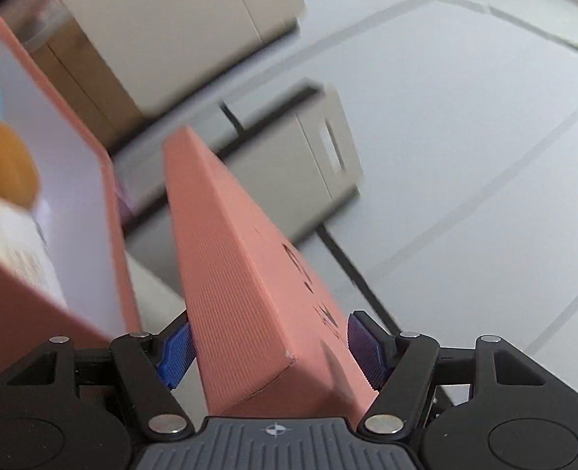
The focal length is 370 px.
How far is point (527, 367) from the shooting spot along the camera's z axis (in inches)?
3.00

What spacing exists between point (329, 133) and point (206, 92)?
0.297 m

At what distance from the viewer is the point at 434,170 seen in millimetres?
897

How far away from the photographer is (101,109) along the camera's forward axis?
0.890 metres

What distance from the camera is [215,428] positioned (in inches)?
2.33

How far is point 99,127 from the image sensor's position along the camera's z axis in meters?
0.921

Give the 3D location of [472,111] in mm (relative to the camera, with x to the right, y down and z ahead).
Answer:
(556, -369, 966)

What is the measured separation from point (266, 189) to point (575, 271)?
2.281 ft

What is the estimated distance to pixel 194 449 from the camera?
0.053 meters

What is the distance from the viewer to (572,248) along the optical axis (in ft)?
2.091

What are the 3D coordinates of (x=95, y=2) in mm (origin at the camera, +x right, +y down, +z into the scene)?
(-271, -328, 389)

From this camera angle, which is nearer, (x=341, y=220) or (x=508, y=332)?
(x=508, y=332)

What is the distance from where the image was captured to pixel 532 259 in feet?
2.190

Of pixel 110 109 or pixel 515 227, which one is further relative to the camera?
pixel 110 109

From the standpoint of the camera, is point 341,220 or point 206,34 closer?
point 206,34

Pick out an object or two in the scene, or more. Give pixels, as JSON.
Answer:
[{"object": "salmon-pink lid", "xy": [250, 274]}]

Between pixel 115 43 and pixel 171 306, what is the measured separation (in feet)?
1.535

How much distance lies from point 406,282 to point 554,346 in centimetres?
35.5
